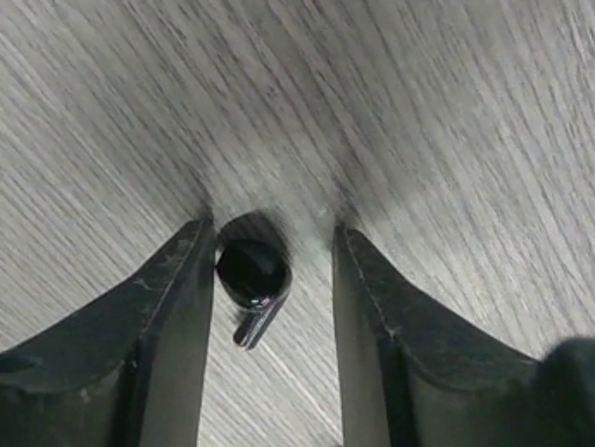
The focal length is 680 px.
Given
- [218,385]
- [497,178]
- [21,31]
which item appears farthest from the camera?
[218,385]

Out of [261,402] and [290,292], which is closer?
[290,292]

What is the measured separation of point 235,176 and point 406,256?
0.043 meters

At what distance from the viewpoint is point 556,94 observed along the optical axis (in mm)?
129

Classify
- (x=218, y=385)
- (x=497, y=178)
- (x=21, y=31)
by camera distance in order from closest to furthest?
(x=21, y=31), (x=497, y=178), (x=218, y=385)

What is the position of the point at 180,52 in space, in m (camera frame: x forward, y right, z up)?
(0.123, -0.022, 0.032)

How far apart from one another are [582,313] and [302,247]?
7.1 cm

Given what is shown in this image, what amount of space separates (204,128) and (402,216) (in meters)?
0.047

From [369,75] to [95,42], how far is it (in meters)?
0.051

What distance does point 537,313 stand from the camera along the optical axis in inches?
6.54

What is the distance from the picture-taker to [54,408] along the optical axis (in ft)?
0.151

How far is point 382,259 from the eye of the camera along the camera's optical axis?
0.396 ft

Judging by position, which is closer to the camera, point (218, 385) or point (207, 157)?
point (207, 157)

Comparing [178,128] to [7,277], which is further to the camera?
[7,277]

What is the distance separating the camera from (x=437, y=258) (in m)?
0.155

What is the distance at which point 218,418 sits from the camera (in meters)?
0.190

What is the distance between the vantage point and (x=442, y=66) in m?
0.125

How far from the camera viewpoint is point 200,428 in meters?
0.193

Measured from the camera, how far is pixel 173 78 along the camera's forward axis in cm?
12.6

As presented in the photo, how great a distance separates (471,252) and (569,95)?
4.2cm

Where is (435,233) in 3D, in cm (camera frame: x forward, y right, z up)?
(15.0, 3.0, -0.2)

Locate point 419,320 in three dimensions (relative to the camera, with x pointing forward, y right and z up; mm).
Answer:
(93, 16, -13)
